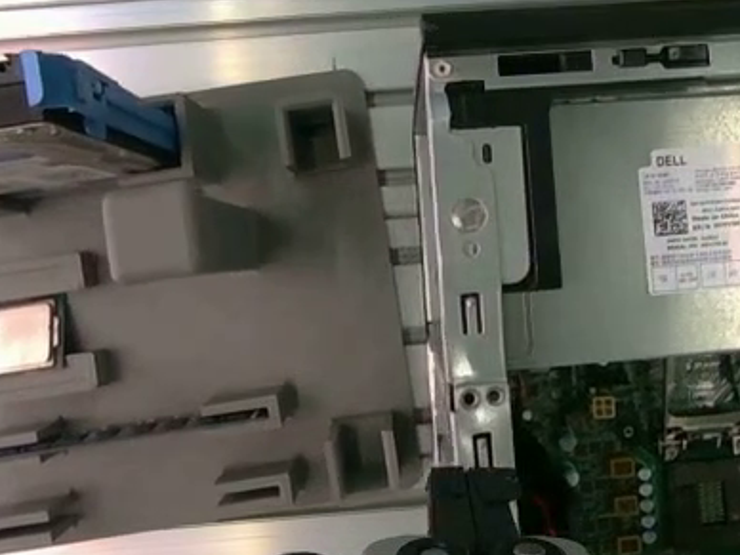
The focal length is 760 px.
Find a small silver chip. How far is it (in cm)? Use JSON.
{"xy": [23, 330], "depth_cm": 35.5}
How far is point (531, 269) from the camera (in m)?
0.211
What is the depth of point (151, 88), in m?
0.378
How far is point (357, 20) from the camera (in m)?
0.382
